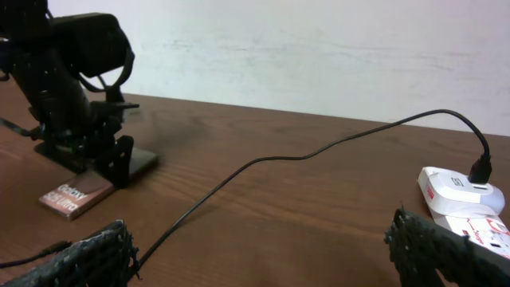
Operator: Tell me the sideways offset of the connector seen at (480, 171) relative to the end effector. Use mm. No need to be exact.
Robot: Right by 256 mm.
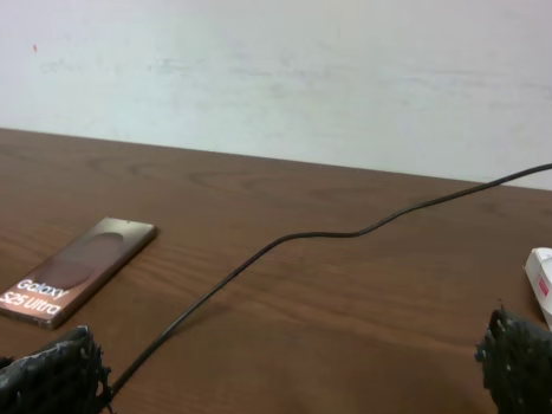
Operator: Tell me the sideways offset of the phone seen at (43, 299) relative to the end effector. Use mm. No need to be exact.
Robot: Left by 214 mm.
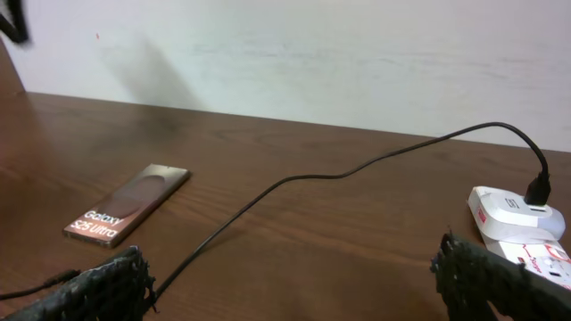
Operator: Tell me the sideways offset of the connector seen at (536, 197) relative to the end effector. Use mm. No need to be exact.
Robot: Right by 256 mm.
